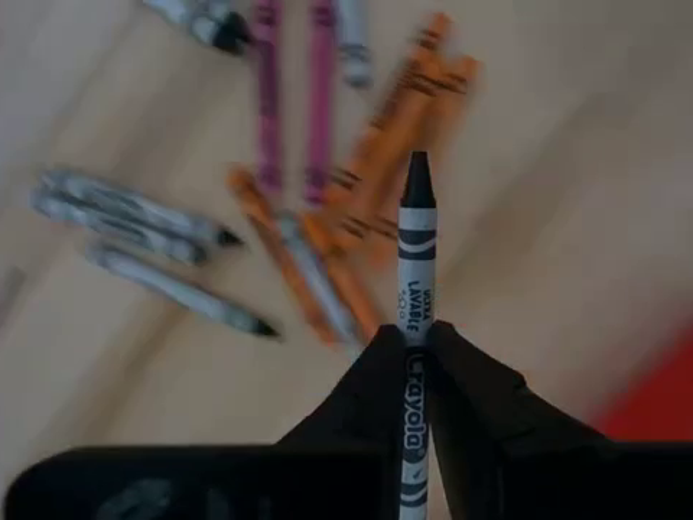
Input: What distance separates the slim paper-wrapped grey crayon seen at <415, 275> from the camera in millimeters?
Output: Roughly 98 millimetres
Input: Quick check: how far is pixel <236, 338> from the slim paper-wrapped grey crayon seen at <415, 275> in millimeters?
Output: Roughly 130 millimetres
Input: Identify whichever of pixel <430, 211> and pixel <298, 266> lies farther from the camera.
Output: Pixel <298, 266>
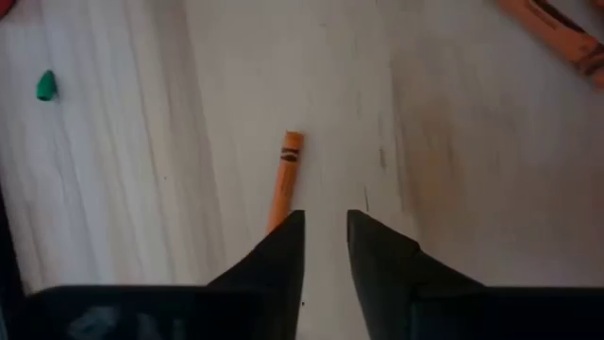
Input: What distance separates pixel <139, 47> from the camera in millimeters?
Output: Roughly 197 millimetres
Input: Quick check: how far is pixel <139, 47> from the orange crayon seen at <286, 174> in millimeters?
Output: Roughly 134 millimetres
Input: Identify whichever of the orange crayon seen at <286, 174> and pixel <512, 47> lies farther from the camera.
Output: The orange crayon seen at <286, 174>
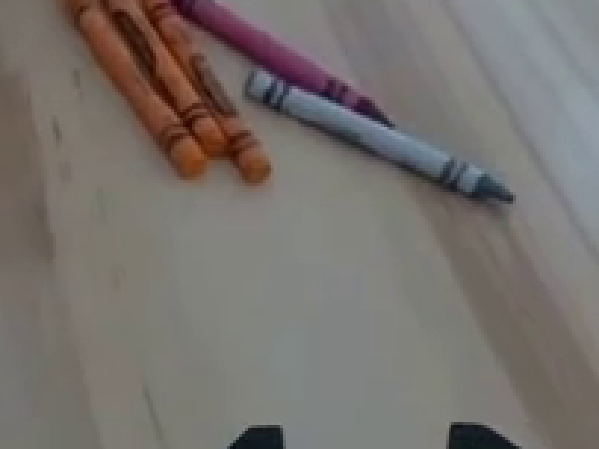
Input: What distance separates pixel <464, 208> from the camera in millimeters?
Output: Roughly 300 millimetres
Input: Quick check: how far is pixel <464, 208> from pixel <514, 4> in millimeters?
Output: Roughly 113 millimetres
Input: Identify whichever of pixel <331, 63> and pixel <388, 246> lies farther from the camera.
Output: Pixel <331, 63>
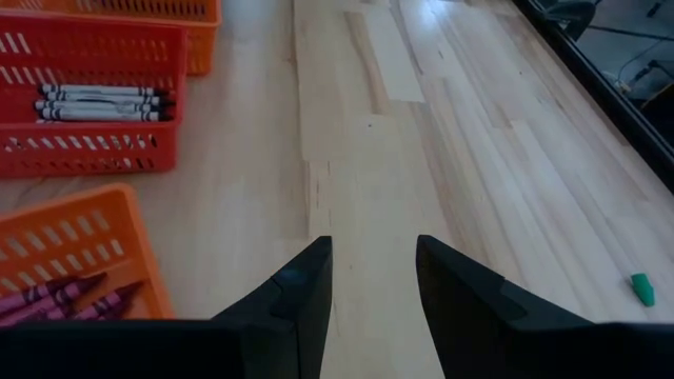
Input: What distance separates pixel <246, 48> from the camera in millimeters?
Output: Roughly 360 millimetres
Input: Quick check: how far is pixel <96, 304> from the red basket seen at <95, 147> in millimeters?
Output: Roughly 99 millimetres
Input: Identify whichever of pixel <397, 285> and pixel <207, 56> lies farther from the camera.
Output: Pixel <207, 56>
